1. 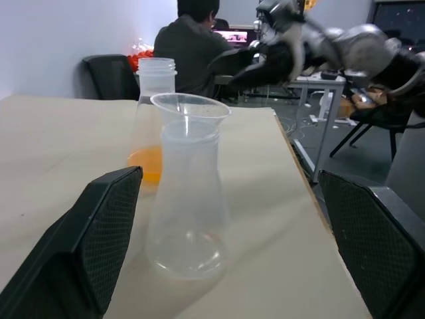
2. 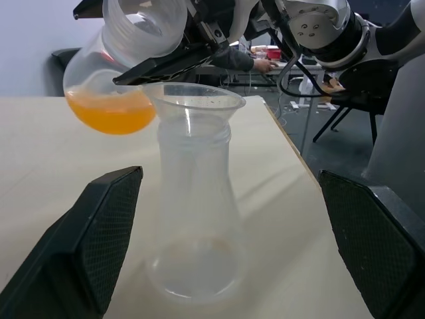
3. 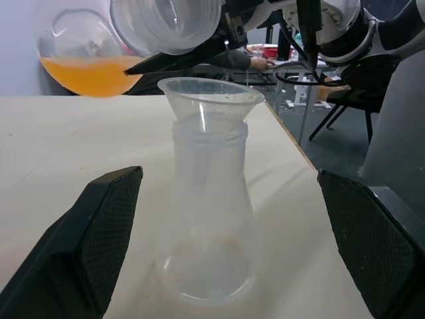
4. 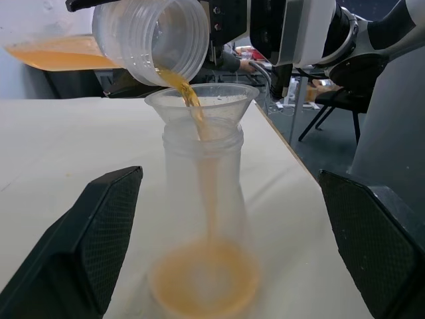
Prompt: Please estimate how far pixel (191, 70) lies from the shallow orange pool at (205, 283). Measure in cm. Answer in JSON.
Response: {"answer_cm": 15.2}

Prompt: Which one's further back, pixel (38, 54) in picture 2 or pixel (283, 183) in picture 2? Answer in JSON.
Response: {"answer": "pixel (38, 54) in picture 2"}

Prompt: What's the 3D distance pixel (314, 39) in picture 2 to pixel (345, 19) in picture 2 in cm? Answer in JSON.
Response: {"answer_cm": 3.4}

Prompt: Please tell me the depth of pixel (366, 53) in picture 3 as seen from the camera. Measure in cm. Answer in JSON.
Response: {"answer_cm": 32.0}

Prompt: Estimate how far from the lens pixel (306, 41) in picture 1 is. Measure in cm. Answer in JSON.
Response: {"answer_cm": 33.0}

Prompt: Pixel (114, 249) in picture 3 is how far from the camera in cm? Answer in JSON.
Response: {"answer_cm": 7.3}

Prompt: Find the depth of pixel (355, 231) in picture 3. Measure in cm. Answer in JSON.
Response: {"answer_cm": 7.5}

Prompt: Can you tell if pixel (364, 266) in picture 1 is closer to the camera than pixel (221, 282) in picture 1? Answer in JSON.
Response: {"answer": true}

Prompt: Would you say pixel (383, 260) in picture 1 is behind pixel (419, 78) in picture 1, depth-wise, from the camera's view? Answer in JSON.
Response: {"answer": false}

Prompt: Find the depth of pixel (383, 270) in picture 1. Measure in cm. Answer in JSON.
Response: {"answer_cm": 6.5}

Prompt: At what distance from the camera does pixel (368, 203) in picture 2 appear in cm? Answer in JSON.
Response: {"answer_cm": 7.1}

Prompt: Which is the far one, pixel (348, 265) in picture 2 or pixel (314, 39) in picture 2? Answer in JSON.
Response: {"answer": "pixel (314, 39) in picture 2"}

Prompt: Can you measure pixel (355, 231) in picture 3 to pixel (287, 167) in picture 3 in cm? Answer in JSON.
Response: {"answer_cm": 30.0}

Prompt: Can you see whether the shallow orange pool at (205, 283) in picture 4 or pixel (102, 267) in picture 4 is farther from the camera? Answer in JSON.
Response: {"answer": "shallow orange pool at (205, 283) in picture 4"}

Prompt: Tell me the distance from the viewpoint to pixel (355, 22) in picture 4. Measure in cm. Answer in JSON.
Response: {"answer_cm": 26.4}

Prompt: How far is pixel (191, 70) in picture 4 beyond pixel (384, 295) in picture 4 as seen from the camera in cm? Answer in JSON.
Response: {"answer_cm": 8.5}

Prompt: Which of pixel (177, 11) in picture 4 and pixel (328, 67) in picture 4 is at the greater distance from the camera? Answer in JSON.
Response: {"answer": "pixel (328, 67) in picture 4"}

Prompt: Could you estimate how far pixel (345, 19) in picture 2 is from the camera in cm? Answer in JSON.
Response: {"answer_cm": 26.5}

